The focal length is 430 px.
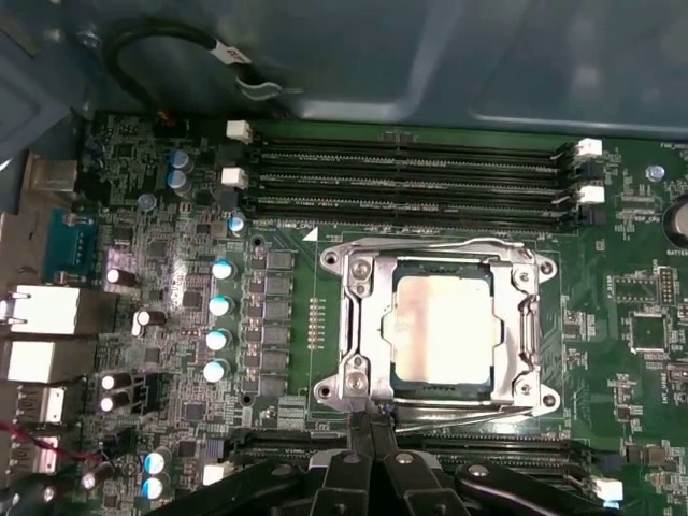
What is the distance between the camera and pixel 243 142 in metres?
0.179

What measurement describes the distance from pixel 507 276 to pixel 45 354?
0.180m

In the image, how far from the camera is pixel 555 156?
190mm

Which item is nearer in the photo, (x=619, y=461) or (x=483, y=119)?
(x=619, y=461)

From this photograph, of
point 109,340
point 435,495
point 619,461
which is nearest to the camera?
point 435,495

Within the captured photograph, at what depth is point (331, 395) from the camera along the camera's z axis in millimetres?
176

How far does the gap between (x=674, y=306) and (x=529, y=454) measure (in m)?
0.093

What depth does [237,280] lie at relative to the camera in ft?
0.603

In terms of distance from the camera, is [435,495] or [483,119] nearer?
[435,495]

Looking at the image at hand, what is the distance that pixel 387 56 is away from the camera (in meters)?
0.153

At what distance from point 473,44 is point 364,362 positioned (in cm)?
12.4

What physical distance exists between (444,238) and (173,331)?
12.3 centimetres

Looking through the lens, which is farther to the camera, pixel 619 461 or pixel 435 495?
pixel 619 461

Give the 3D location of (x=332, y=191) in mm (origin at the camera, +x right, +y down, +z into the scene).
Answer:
(-4, -32, 187)

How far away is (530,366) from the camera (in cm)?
17.6

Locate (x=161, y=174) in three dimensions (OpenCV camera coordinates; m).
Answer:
(-0.081, -0.040, 0.190)

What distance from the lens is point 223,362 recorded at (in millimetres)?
175

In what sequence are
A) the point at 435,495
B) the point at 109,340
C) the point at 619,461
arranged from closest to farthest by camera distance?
the point at 435,495
the point at 619,461
the point at 109,340

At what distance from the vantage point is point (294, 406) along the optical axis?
0.580 feet

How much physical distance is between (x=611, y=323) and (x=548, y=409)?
4.7cm

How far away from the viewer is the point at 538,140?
193 millimetres

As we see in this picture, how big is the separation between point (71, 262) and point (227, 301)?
0.067 meters

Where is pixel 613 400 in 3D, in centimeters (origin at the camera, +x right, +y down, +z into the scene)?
(11.6, 5.8, 18.0)
